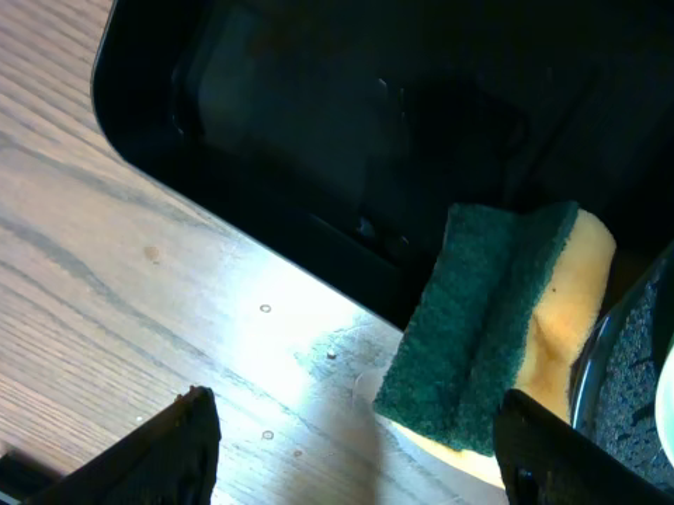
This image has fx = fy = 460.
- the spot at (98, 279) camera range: 0.23 m
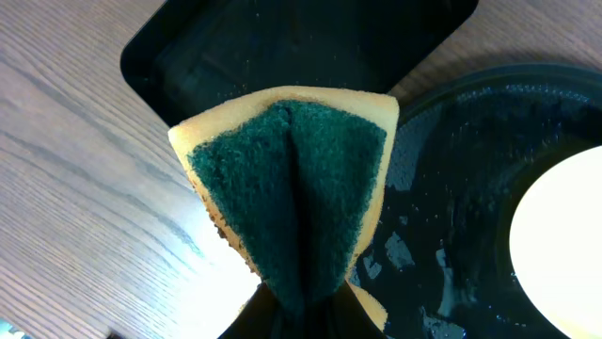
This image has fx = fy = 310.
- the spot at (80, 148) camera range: 0.32 m
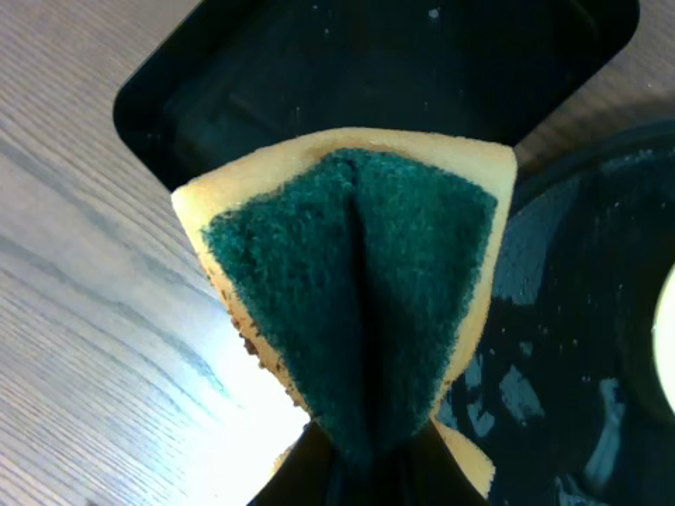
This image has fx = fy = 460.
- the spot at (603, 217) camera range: 0.29 m
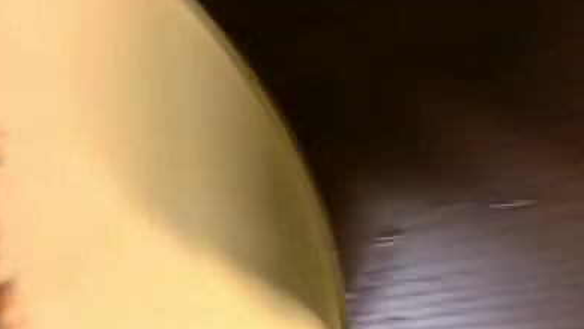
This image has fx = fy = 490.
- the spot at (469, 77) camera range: 0.12 m
